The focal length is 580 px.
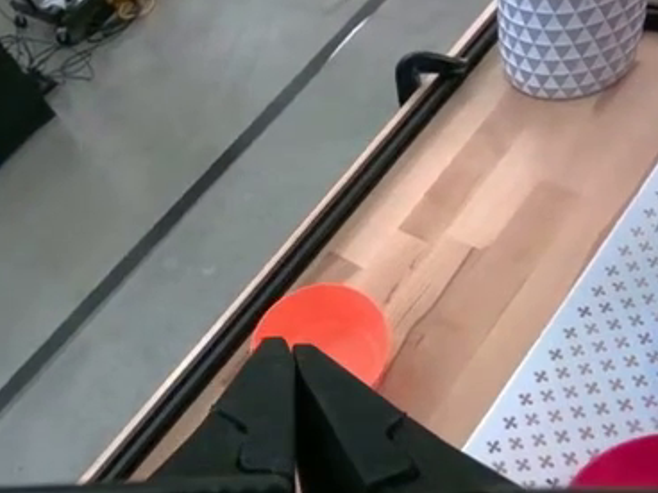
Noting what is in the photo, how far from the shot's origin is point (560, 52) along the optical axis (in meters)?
0.595

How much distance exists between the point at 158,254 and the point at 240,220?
11.65 inches

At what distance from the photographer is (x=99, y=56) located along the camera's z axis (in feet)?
9.072

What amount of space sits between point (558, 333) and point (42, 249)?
6.744 ft

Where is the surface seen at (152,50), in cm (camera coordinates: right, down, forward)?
(-83.4, -92.6, 266.8)

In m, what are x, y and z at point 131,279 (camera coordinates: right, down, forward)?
(-0.645, 0.107, 1.817)

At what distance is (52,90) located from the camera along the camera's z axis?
8.817 ft

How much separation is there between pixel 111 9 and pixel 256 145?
1515 mm

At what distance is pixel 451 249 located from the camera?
56.3 cm

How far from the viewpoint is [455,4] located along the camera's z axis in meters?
2.305

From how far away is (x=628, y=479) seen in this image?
0.269m

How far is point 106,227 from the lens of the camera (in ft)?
6.568

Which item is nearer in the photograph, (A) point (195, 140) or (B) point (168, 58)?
(A) point (195, 140)

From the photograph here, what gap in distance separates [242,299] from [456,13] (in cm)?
199.7

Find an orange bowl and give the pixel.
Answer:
(328,327)

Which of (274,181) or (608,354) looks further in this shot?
(274,181)

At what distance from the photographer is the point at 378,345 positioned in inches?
19.17

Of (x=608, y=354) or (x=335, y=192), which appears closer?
(x=608, y=354)
